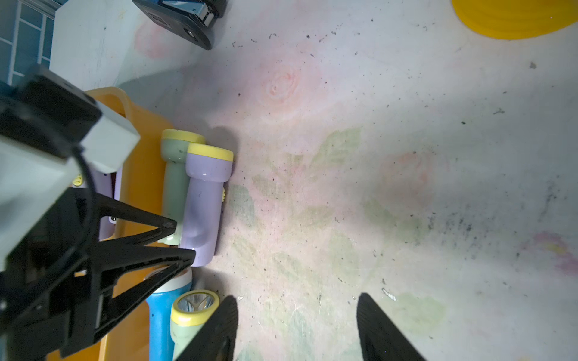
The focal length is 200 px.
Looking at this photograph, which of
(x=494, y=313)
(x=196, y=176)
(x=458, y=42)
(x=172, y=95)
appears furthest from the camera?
(x=172, y=95)

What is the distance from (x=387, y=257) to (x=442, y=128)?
0.104 meters

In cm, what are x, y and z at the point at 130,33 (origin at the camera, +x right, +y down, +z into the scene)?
(-28.4, -25.4, 35.9)

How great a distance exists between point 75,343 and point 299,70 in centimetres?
25.6

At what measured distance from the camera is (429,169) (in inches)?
6.29

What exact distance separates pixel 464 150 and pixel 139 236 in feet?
0.908

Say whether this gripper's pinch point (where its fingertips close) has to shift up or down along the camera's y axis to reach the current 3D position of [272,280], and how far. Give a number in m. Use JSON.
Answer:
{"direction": "down", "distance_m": 0.039}

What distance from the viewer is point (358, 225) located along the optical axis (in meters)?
0.178

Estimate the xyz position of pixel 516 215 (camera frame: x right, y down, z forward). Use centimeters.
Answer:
(15.2, 1.8, 13.7)

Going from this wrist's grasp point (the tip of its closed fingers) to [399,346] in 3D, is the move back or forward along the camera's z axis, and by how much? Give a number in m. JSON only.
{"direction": "back", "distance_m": 0.031}

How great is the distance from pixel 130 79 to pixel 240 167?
28.8 centimetres

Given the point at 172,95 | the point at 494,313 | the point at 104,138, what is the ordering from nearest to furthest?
the point at 104,138 → the point at 494,313 → the point at 172,95

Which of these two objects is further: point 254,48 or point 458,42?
point 254,48

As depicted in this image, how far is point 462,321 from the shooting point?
0.144m

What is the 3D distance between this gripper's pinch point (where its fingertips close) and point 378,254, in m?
0.104

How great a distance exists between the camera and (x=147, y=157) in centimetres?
22.0

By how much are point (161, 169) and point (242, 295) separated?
164 mm

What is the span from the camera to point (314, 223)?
19.5 cm

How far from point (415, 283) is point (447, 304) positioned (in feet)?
0.075

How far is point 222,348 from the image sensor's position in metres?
0.077

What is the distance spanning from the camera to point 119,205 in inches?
6.42

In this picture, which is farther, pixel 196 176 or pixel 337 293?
pixel 196 176

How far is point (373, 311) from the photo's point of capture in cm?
8.0

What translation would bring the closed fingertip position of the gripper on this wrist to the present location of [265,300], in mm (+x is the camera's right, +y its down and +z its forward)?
(-28, 60, 116)

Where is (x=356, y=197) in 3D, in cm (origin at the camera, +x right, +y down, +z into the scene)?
(5.8, 0.9, 18.1)

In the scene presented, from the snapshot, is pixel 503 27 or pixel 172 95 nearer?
pixel 503 27

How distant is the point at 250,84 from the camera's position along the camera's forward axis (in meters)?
0.239
